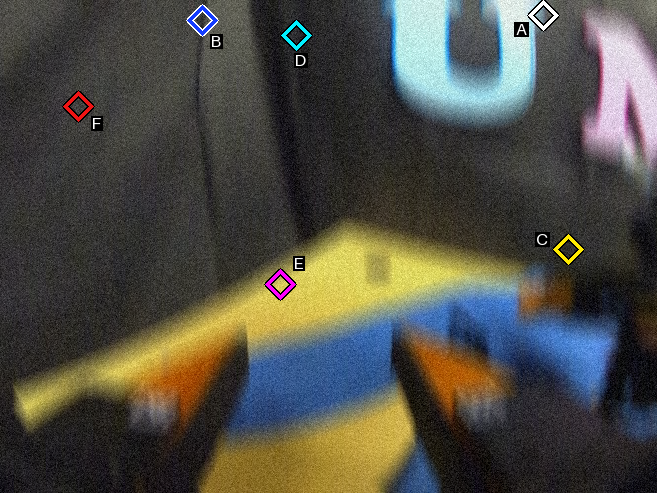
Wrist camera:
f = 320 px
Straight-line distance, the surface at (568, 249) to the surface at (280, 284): 23 inches.
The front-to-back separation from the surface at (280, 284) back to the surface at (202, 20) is 3 inches.
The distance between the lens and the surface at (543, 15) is 14 inches.
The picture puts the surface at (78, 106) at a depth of 16 inches.
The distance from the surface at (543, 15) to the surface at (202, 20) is 30 inches.
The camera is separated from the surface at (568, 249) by 21 inches.
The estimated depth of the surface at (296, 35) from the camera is 24 inches.
